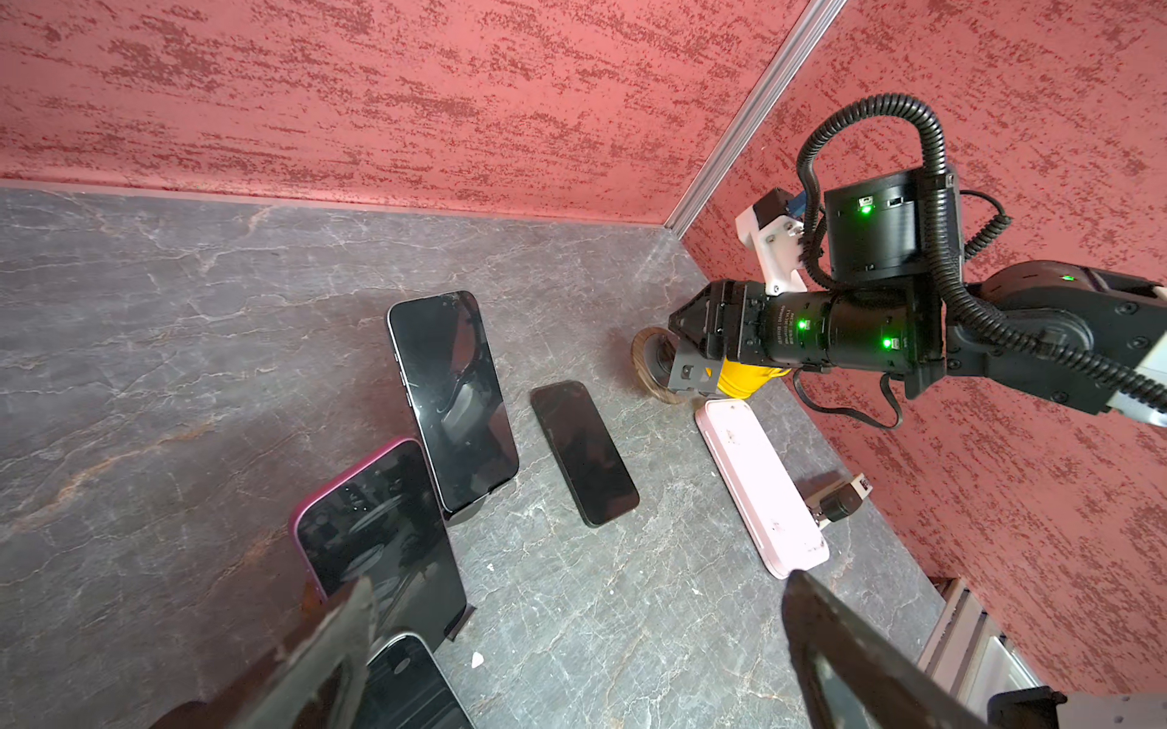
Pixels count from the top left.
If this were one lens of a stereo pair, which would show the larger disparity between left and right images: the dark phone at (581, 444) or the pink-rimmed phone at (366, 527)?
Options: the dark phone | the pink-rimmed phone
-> the pink-rimmed phone
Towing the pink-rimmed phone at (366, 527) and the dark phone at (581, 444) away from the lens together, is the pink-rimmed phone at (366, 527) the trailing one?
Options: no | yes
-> yes
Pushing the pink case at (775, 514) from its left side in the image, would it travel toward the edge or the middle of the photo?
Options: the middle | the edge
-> the edge
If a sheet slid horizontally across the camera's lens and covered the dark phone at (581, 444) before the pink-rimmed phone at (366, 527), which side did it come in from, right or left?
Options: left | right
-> right
